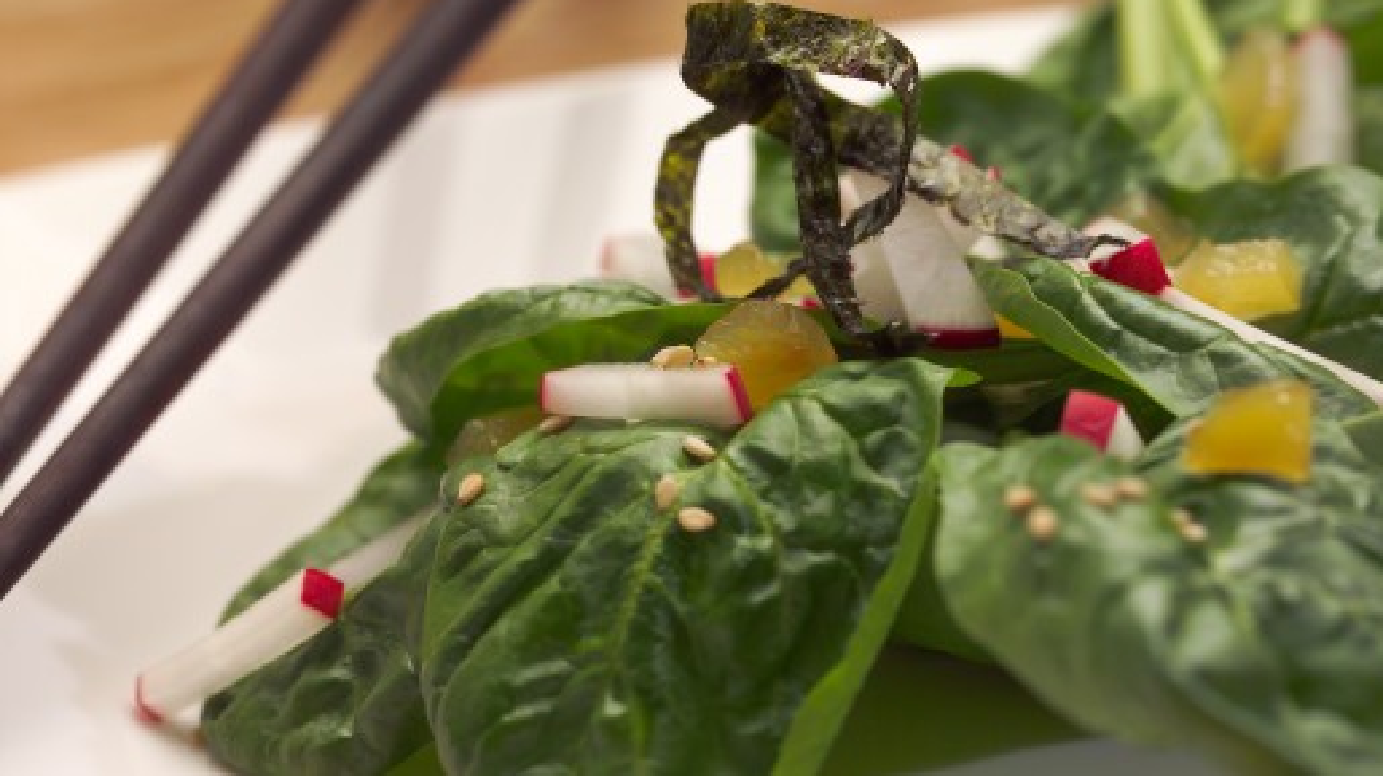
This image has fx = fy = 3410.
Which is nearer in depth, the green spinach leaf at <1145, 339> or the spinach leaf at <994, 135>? the green spinach leaf
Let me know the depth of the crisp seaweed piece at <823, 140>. about 33.5 centimetres
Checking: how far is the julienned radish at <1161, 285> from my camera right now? about 34.3 centimetres
